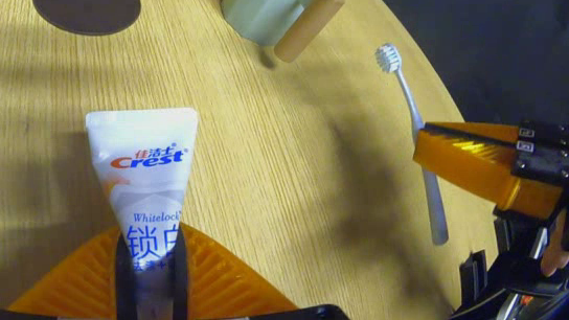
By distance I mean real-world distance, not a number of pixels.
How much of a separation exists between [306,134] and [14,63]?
0.792 feet

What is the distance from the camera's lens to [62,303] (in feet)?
0.263

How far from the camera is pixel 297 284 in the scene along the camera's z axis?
23.3 centimetres

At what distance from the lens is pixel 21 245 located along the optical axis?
0.433 ft

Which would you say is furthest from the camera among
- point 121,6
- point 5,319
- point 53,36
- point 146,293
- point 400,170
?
point 400,170

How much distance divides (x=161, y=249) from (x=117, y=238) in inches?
0.82

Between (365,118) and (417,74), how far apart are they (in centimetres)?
26.7

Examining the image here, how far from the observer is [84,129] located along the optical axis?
0.175 m

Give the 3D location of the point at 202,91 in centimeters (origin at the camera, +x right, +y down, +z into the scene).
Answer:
(-6.1, -5.9, 24.2)

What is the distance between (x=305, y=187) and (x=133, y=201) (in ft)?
0.554

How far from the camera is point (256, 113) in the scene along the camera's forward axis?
0.881 ft

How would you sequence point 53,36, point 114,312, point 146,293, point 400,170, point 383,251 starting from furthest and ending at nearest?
point 400,170 → point 383,251 → point 53,36 → point 146,293 → point 114,312

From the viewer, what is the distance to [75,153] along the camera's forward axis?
0.548ft

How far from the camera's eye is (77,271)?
100mm

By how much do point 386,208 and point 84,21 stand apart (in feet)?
1.109

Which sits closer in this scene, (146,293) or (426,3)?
(146,293)

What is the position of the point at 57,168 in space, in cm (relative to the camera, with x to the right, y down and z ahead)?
(-12.5, 1.1, 15.7)

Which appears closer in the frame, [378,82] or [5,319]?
[5,319]

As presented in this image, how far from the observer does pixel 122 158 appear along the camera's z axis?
0.386 ft

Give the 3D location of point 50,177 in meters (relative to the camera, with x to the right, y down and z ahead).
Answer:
(-0.126, 0.017, 0.153)

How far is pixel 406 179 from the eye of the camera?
0.379m

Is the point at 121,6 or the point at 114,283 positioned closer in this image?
the point at 114,283
